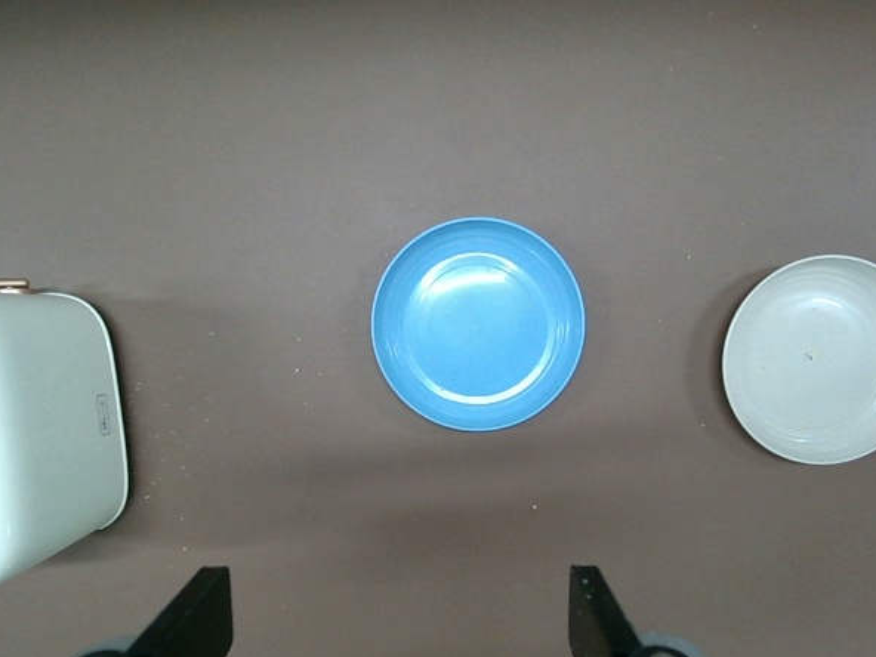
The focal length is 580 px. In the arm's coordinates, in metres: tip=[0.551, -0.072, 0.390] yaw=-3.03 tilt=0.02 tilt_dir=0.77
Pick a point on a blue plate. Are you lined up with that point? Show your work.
Blue plate: pixel (478, 314)
Going straight down, the gripper lands at: (434, 386)
Offset right in the image ≈ 0.043 m
Offset up in the image ≈ 0.068 m
Image right, in the arm's axes = (cos(yaw), sin(yaw)) = (cos(-3.03), sin(-3.03)) = (-0.994, -0.111)
Image up, in the arm's axes = (-sin(yaw), cos(yaw)) = (0.111, -0.994)
Move = offset right × image right + offset up × image up = 0.043 × (-0.994, -0.111) + 0.068 × (0.111, -0.994) = (-0.035, -0.072) m
Goal = tip + move = (0.551, -0.072) + (-0.035, -0.072) = (0.516, -0.144) m
Length of the move = √((-0.035)² + (-0.072)²) = 0.080 m
Lined up (within 0.02 m)? 0.080 ≥ 0.02, so no
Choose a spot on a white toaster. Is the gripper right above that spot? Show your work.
White toaster: pixel (43, 455)
Going straight down, the gripper lands at: (434, 386)
Offset right in the image ≈ -0.300 m
Offset up in the image ≈ -0.032 m
Image right, in the arm's axes = (cos(yaw), sin(yaw)) = (cos(-3.03), sin(-3.03)) = (-0.994, -0.111)
Image up, in the arm's axes = (-sin(yaw), cos(yaw)) = (0.111, -0.994)
Move = offset right × image right + offset up × image up = -0.300 × (-0.994, -0.111) + (-0.032) × (0.111, -0.994) = (0.295, 0.065) m
Goal = tip + move = (0.551, -0.072) + (0.295, 0.065) = (0.846, -0.007) m
Length of the move = √(0.295² + 0.065²) = 0.302 m
Lined up (within 0.02 m)? 0.302 ≥ 0.02, so no
